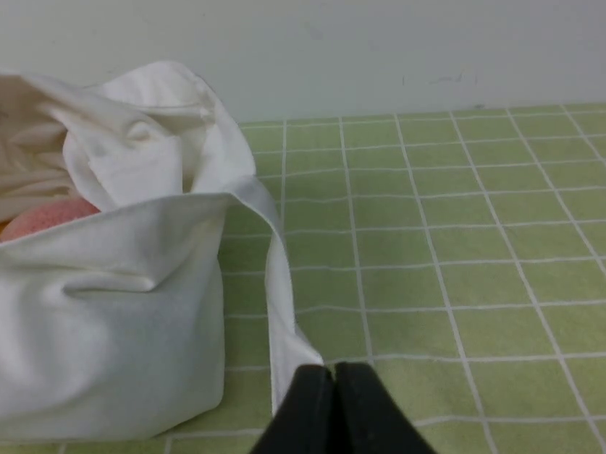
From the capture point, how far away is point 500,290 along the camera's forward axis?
0.391 m

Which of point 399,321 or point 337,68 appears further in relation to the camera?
point 337,68

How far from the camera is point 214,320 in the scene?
0.310 metres

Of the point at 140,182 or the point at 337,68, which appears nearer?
the point at 140,182

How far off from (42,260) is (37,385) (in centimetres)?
4.6

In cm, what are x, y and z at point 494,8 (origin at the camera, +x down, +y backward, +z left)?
(-17.9, -54.1, -15.6)

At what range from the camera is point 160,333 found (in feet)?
0.875

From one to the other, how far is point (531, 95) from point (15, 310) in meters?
0.496

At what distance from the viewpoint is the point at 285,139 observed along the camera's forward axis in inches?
21.70

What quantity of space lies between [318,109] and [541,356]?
318 mm

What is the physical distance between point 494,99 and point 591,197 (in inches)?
6.09

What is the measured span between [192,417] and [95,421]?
55 millimetres

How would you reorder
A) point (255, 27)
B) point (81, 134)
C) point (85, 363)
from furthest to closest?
point (255, 27) > point (81, 134) > point (85, 363)

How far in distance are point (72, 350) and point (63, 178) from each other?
164 mm

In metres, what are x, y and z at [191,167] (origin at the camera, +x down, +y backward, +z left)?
(-0.031, -0.340, 0.058)

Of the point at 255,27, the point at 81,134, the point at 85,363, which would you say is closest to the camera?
the point at 85,363

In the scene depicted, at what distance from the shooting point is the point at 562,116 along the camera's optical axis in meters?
0.590

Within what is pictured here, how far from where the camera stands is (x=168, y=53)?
54.7 cm

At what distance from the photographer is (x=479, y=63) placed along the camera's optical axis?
57.2cm

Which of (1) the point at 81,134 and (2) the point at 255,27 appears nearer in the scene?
(1) the point at 81,134

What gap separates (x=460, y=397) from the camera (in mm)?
323

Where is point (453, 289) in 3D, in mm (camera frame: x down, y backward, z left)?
(37, -392, -90)

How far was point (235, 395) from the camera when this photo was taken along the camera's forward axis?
0.329 meters
